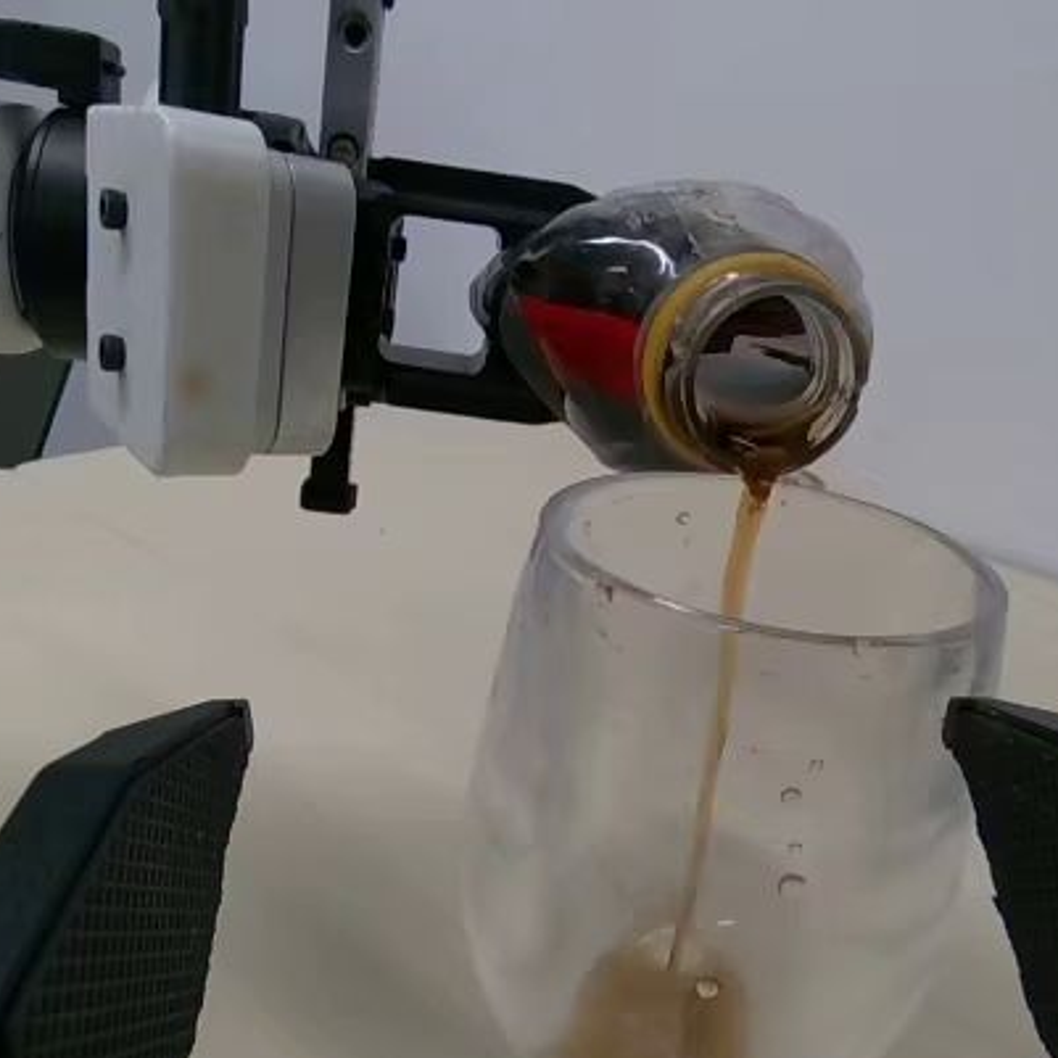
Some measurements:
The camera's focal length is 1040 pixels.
[request] How wide is the bottle at x=684, y=323 where the fingers would close on it, in cm? Digits only.
[reply] 4.0
